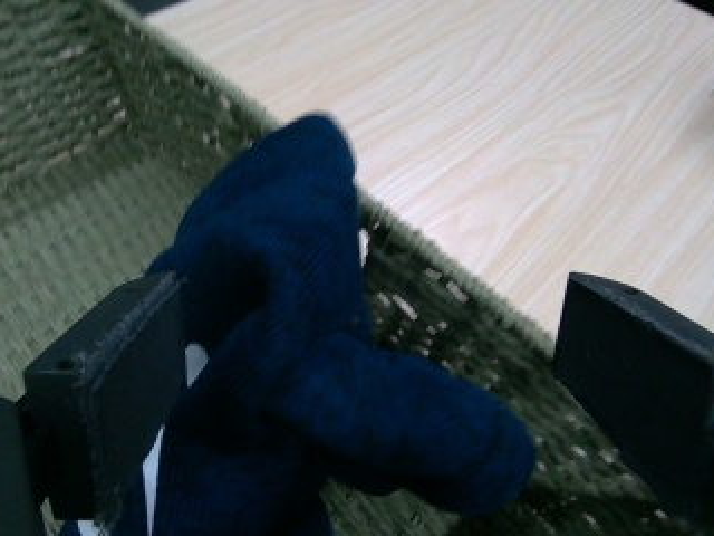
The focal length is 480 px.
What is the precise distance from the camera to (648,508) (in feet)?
0.550

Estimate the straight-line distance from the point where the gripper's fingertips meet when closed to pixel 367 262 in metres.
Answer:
0.092

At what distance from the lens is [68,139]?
1.026 feet

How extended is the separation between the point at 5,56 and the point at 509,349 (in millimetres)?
302

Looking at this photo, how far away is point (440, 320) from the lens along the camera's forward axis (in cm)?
19.1

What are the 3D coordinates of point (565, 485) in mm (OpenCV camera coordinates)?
(82, 86, 195)

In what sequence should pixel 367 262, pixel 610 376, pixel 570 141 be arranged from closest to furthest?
pixel 610 376
pixel 367 262
pixel 570 141

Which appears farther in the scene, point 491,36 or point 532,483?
point 491,36

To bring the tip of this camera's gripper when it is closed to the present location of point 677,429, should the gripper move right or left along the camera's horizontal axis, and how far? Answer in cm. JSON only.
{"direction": "right", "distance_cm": 4.3}

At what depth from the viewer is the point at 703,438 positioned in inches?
2.68

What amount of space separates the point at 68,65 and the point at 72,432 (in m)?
0.300

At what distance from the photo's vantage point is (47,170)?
0.315 meters

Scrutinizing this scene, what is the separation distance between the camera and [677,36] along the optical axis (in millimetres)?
504

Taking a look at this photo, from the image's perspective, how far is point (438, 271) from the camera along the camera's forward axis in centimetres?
17.2

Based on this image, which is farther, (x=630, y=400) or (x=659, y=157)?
(x=659, y=157)

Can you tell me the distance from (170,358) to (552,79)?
1.473 feet

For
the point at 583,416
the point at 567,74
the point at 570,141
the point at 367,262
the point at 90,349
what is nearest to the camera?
the point at 90,349

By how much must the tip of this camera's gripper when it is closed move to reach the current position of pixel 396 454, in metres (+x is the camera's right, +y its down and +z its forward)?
(0.007, 0.045, 0.021)

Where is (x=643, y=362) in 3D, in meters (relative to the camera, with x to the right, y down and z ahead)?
(0.044, 0.015, 0.078)

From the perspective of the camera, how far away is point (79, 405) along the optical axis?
2.36 inches

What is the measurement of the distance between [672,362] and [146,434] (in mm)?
82

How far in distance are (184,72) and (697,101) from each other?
1.457ft

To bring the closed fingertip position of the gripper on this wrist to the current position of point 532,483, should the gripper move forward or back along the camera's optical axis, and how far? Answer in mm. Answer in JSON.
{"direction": "forward", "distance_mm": 97}

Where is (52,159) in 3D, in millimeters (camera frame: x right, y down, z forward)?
(-208, -74, 315)

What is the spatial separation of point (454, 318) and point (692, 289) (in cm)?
23.1

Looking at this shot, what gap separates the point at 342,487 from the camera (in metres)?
0.229
